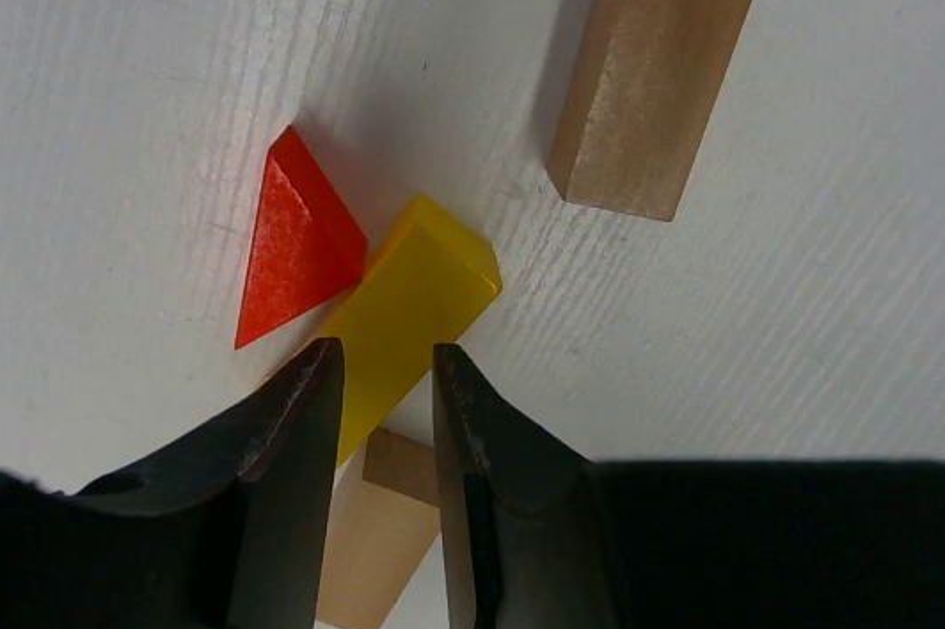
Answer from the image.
Distance the end effector must still advance to draw even with the yellow block located at <416, 285>, in cm? Roughly is fine. -> Close to 1 centimeter.
